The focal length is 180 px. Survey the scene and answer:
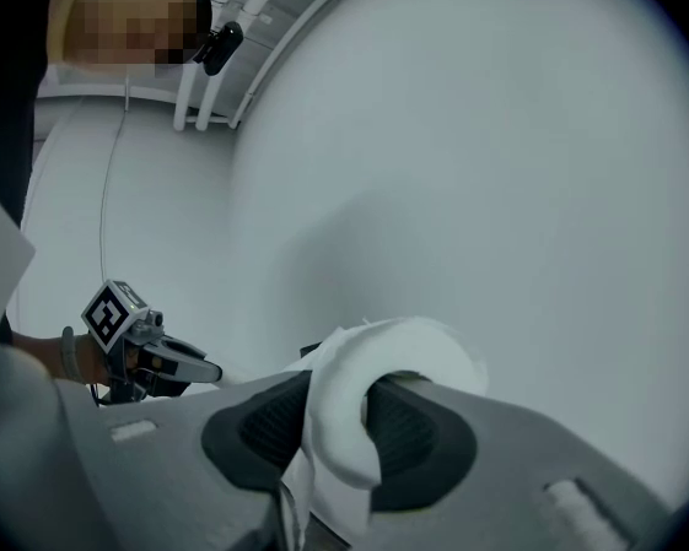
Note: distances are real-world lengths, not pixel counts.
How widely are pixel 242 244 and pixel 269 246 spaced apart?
12.29 inches

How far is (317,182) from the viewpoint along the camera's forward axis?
0.447 meters

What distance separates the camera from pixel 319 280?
43.1 centimetres

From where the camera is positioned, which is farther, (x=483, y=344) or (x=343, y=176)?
(x=343, y=176)

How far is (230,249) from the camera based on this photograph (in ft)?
3.202

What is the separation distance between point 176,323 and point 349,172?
1.041m

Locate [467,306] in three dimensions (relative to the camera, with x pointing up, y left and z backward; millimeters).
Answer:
(-40, -165, -223)

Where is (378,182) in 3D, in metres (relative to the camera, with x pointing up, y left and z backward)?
(0.175, -0.065, -0.326)

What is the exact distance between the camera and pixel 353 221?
36.7cm

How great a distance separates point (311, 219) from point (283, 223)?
146 mm

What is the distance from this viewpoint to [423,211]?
0.888ft

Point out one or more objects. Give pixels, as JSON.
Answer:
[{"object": "fresh white toilet paper roll", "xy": [413, 346]}]

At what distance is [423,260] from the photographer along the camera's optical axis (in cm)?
27.0

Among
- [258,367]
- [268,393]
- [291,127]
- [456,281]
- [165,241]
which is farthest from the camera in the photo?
[165,241]

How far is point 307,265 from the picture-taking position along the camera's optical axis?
1.515 feet

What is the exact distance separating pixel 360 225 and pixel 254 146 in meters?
0.947

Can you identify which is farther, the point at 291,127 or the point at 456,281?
the point at 291,127

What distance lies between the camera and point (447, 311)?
24.1 cm
